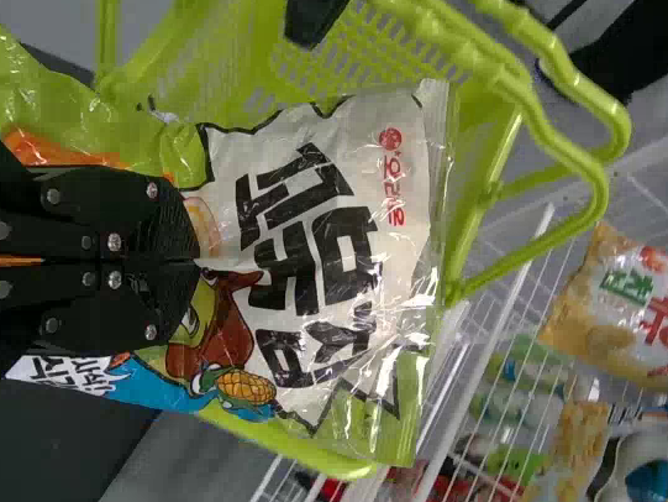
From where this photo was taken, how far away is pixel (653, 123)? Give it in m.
1.828 metres
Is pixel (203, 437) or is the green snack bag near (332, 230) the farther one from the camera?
pixel (203, 437)
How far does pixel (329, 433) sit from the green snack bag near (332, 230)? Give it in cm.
7.6 centimetres
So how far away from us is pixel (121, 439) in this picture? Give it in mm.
702 millimetres
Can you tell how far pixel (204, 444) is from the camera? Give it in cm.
101.2 centimetres
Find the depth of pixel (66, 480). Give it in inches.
26.3 inches
